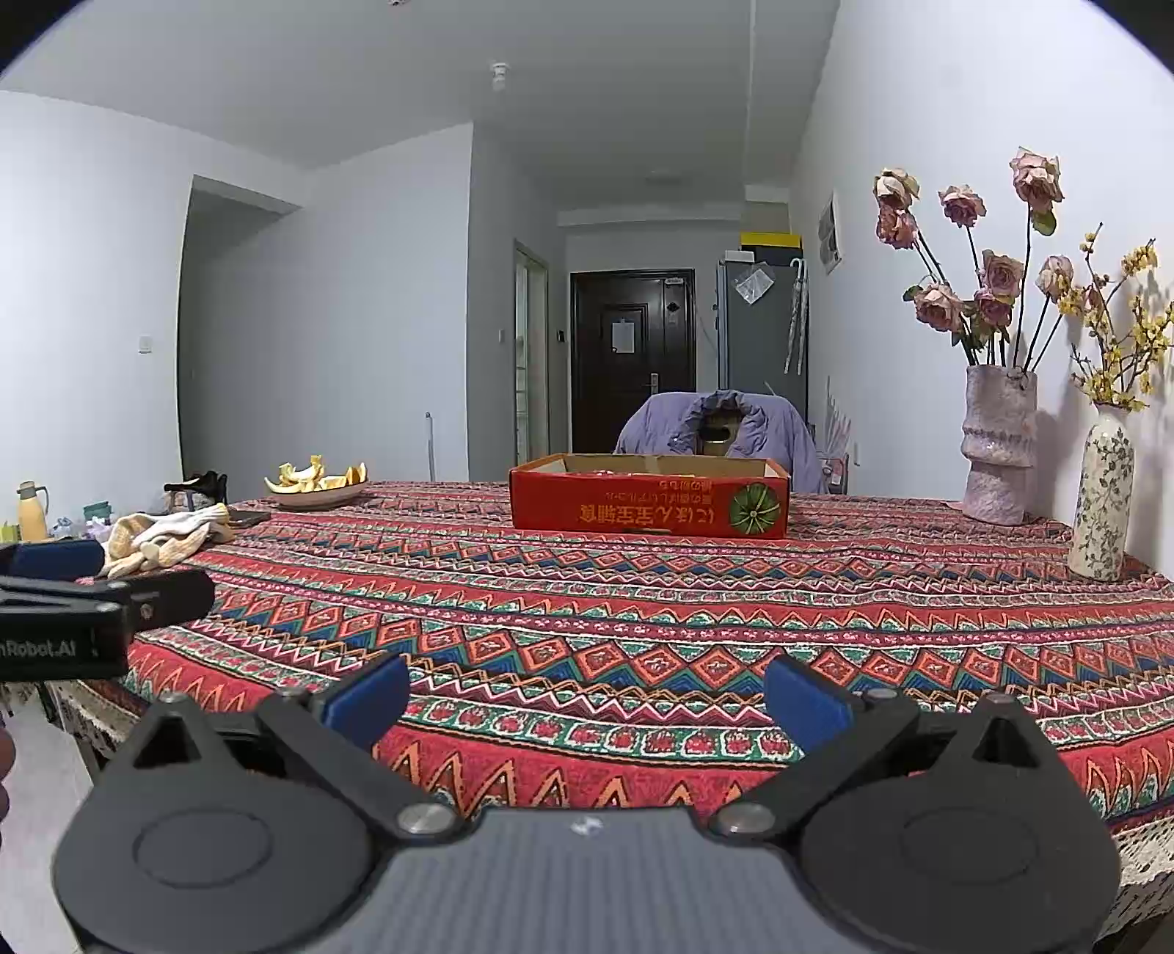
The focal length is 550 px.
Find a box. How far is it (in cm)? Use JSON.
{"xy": [682, 494], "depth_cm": 60.3}
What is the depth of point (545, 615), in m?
0.395
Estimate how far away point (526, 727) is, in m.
0.251
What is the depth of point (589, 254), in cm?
472.8
